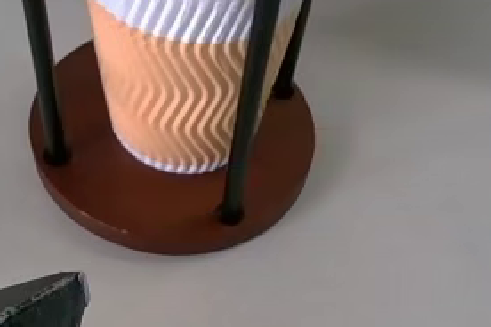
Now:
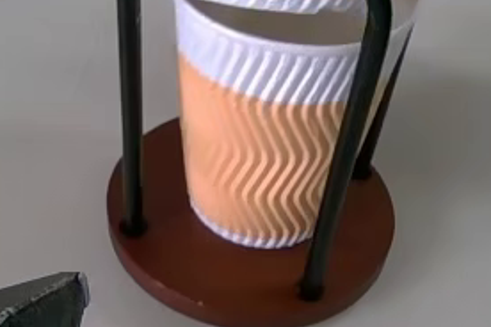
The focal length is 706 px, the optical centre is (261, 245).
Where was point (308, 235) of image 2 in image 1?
[227, 161]
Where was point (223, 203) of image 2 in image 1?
[142, 133]
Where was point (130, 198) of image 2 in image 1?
[50, 129]
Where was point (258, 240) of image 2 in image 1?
[180, 167]
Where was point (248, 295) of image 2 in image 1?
[171, 221]
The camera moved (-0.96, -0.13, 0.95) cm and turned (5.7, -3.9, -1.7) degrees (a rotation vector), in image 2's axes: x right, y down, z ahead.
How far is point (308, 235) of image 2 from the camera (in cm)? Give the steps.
In image 1: (227, 161)
Lens distortion: small
With the camera's turn undone = (227, 161) rotated by (-5.7, 3.9, 1.7) degrees = (277, 231)
Shift in x = 277 - 308 = -31 px
Pixels from centre = 277 - 261 = 16 px
Depth = (focal length × move right - pixels from centre × move ahead) / shift = (706 × (-0.96) - 16 × 0.95) / (-31) = (-677.76 - 15.2) / (-31) = -692.96 / (-31) = 22.4 cm
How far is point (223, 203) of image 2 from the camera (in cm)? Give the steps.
In image 1: (142, 133)
Lens distortion: small
With the camera's turn undone = (142, 133) rotated by (-5.7, 3.9, 1.7) degrees = (194, 202)
Shift in x = 194 - 223 = -29 px
Pixels from centre = 194 - 261 = -67 px
Depth = (focal length × move right - pixels from centre × move ahead) / shift = (706 × (-0.96) - (-67) × 0.95) / (-29) = (-677.76 - (-63.65)) / (-29) = -614.11 / (-29) = 21.2 cm
